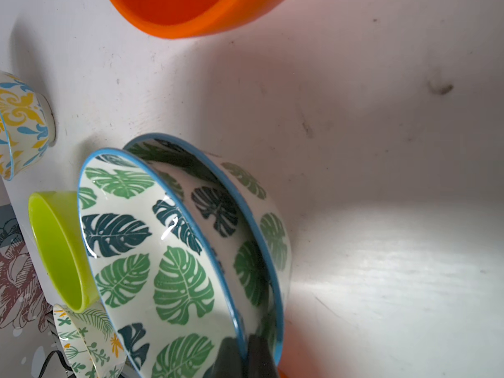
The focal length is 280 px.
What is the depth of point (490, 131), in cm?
9.2
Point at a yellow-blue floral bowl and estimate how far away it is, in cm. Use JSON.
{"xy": [14, 118], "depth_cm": 27.5}
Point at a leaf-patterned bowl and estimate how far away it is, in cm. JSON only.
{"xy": [163, 290], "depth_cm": 16.3}
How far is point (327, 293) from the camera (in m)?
0.150
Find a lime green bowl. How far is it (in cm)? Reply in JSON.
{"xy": [53, 211], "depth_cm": 22.7}
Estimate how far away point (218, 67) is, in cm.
15.5
